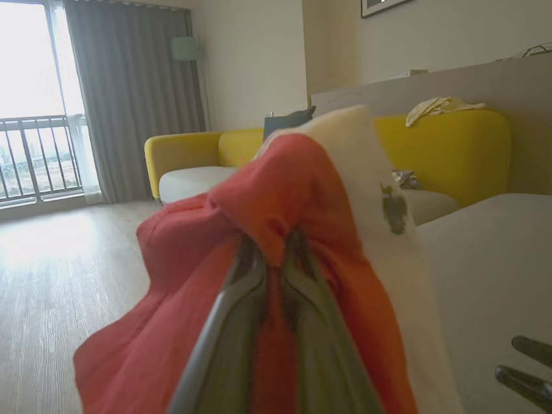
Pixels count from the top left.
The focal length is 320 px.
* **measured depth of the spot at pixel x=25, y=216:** 10 ft
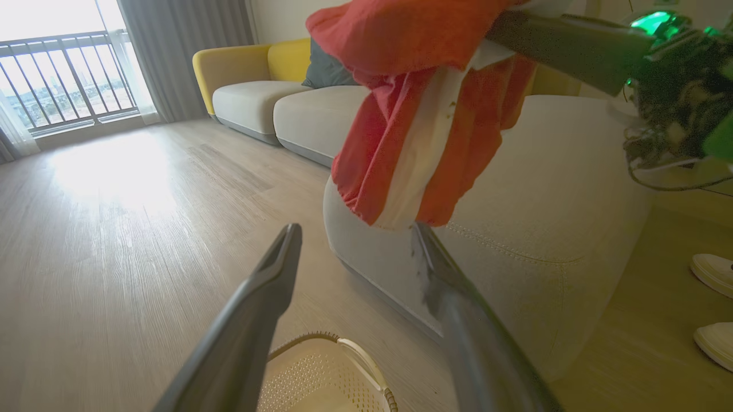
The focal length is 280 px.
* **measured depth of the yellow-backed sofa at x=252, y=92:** 6 ft
